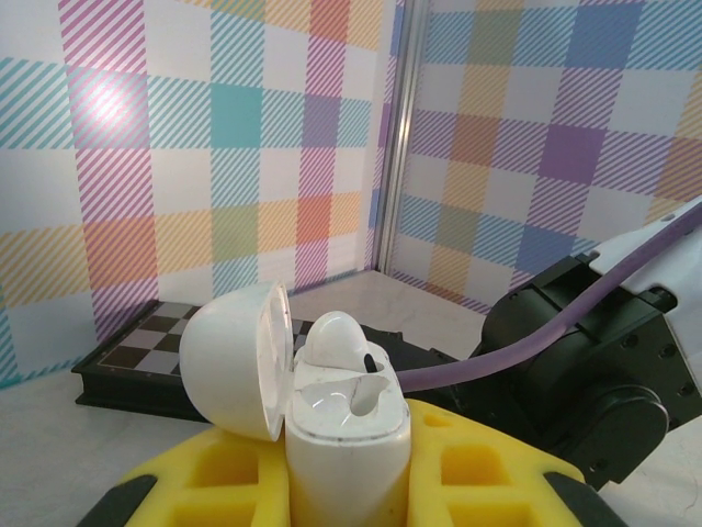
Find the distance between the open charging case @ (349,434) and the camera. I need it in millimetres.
Seen from the camera, the open charging case @ (349,434) lies at a depth of 60 mm.
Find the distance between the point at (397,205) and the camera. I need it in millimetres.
Seen from the camera, the point at (397,205) lies at a depth of 949 mm.
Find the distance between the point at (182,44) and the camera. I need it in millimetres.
Seen from the camera, the point at (182,44) lies at a depth of 543 mm.
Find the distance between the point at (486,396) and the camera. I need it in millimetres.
Seen from the camera, the point at (486,396) lies at a depth of 201 mm.
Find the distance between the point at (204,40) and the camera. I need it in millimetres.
Seen from the camera, the point at (204,40) lies at a depth of 562 mm.
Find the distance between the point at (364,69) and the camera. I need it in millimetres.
Seen from the camera, the point at (364,69) lies at a depth of 800 mm.
